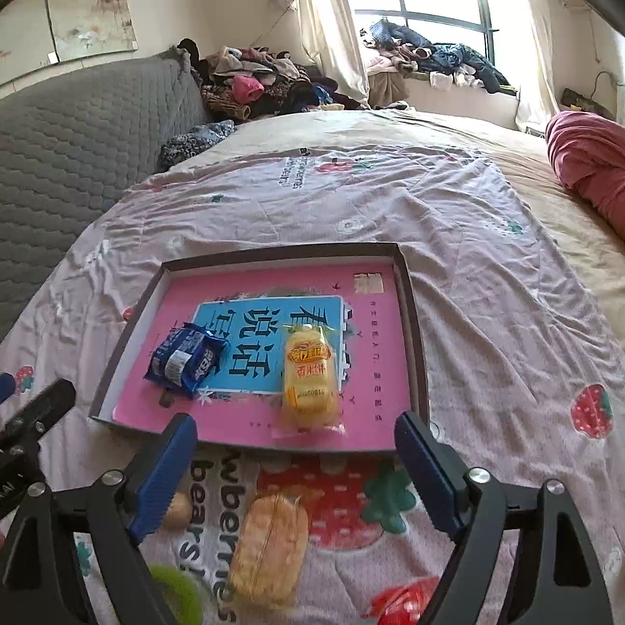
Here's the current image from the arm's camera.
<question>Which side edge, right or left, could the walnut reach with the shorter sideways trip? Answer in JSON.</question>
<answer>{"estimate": "left"}</answer>
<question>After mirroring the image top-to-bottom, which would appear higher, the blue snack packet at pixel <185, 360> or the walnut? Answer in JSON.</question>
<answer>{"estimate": "the walnut"}</answer>
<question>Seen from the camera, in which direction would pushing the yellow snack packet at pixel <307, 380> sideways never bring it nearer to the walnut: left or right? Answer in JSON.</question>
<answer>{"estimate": "right"}</answer>
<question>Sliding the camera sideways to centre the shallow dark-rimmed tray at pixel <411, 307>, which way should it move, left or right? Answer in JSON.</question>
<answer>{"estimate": "right"}</answer>
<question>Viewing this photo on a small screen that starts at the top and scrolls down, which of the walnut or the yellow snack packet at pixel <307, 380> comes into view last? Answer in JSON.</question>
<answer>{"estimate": "the walnut"}</answer>
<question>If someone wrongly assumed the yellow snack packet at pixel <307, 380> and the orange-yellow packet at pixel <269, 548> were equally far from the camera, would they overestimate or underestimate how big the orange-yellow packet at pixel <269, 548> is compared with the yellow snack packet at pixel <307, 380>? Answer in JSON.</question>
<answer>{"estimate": "overestimate"}</answer>
